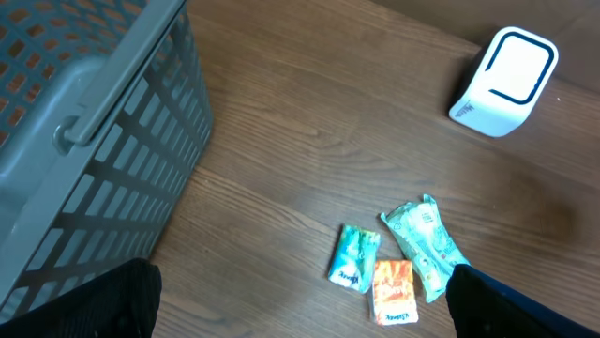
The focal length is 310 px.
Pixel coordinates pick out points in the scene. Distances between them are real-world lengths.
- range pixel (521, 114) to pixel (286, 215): 0.346 meters
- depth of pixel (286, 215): 0.423 meters
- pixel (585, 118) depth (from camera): 0.480 meters
